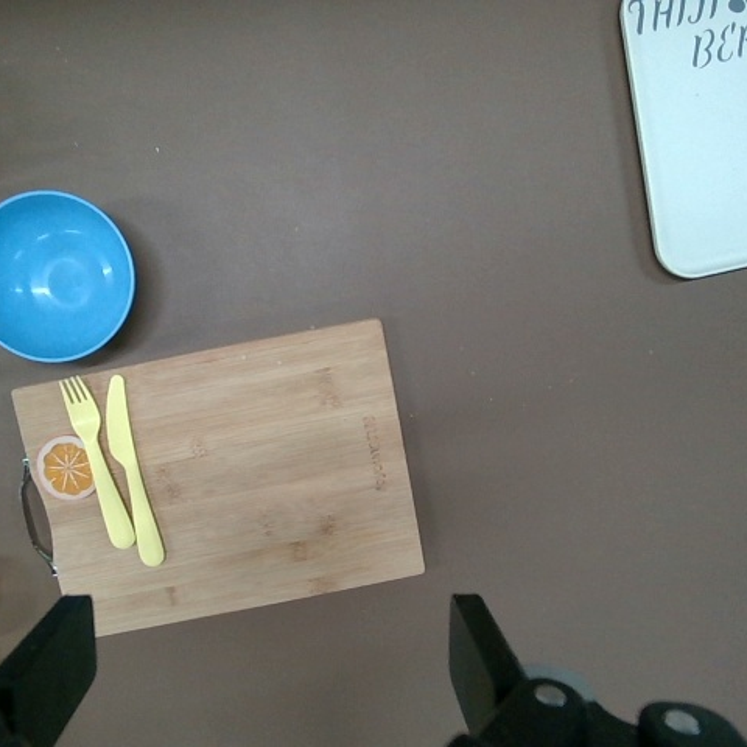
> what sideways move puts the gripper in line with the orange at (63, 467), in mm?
209 mm to the left
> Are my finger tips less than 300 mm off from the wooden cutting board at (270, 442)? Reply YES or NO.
NO
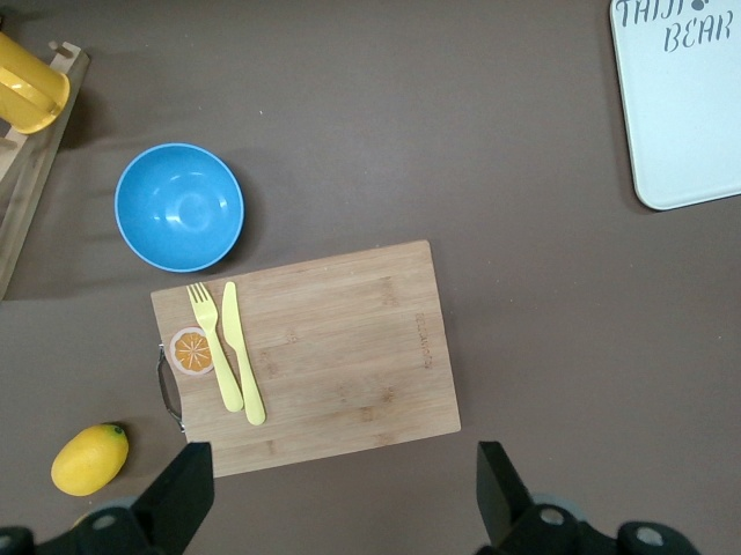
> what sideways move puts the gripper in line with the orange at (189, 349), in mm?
206 mm to the left
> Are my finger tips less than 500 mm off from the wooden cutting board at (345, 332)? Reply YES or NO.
YES
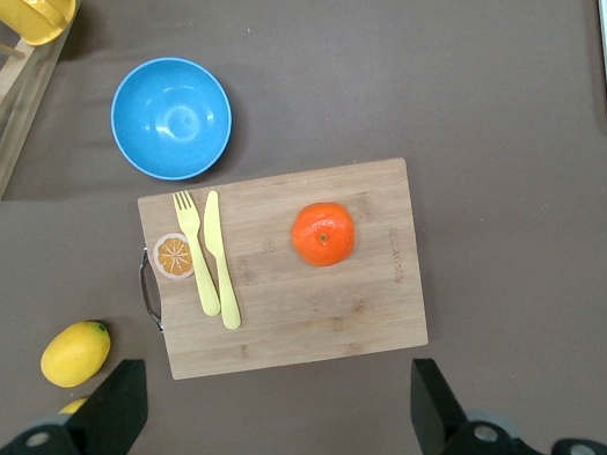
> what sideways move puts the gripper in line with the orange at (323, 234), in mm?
26 mm to the right
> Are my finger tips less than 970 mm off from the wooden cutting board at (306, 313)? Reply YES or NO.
YES
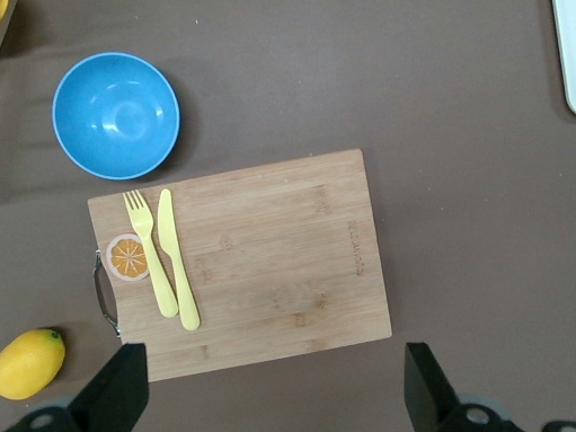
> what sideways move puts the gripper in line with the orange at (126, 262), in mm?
202 mm to the left
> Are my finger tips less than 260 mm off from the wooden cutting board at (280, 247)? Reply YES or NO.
NO
